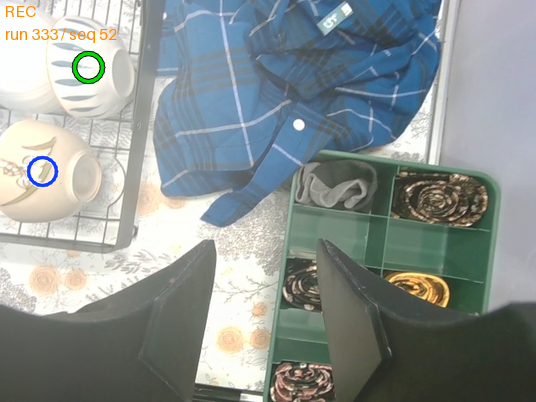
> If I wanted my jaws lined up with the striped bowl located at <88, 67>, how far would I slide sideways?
0.185 metres to the left
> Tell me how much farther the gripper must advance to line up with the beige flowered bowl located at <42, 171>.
0.151 metres
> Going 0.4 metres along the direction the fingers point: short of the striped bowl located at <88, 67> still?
no
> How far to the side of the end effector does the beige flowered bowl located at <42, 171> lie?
0.224 metres to the left
